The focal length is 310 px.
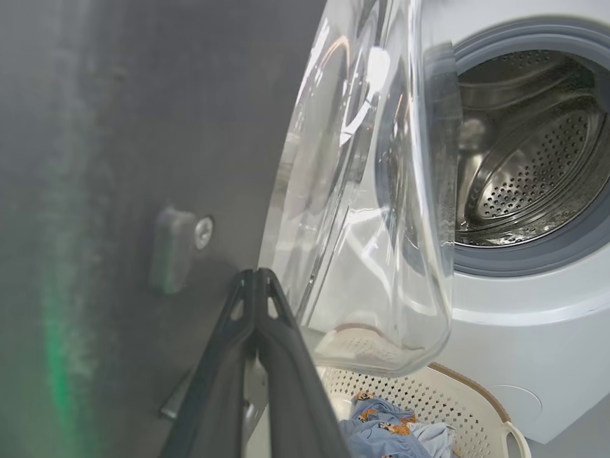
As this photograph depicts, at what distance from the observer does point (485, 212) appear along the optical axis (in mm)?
717

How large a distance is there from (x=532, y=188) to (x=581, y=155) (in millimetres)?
94

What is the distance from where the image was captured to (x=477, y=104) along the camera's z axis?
607 millimetres

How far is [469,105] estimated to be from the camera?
2.010 ft

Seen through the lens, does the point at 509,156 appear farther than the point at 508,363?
Yes

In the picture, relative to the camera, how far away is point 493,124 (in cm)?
63.2

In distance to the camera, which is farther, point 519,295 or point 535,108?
point 535,108

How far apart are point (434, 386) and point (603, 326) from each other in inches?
9.45

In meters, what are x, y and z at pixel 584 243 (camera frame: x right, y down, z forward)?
(0.353, 0.018, 0.432)

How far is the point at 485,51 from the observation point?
366mm

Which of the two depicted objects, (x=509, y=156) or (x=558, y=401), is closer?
(x=558, y=401)

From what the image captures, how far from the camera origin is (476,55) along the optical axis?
0.370m

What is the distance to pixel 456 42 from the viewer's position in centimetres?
36.8

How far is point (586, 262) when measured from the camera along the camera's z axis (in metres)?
0.440

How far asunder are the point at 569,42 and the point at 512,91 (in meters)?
0.258

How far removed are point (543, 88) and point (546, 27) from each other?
0.278 m

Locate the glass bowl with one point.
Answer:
(367,222)

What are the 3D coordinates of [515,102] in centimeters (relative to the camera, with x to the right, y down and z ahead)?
(37.3, -22.5, 59.5)
